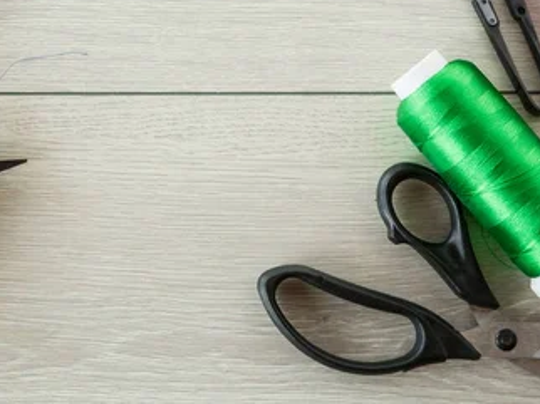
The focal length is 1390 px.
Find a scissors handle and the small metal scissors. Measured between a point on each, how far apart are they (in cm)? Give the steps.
Scissors handle: pixel (420, 317), depth ≈ 69.8 cm
Small metal scissors: pixel (519, 12), depth ≈ 73.5 cm
Gap in the image plane ≈ 16.5 cm
Depth gap = 73.5 - 69.8 = 3.7 cm
Total distance = sqrt(gap in the image plane^2 + depth gap^2) = sqrt(16.5^2 + 3.7^2) = 16.9 cm
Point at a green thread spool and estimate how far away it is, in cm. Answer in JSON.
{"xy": [503, 173], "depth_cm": 69.1}
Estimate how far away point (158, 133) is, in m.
0.732
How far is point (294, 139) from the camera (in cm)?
73.3
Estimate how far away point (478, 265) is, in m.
0.720
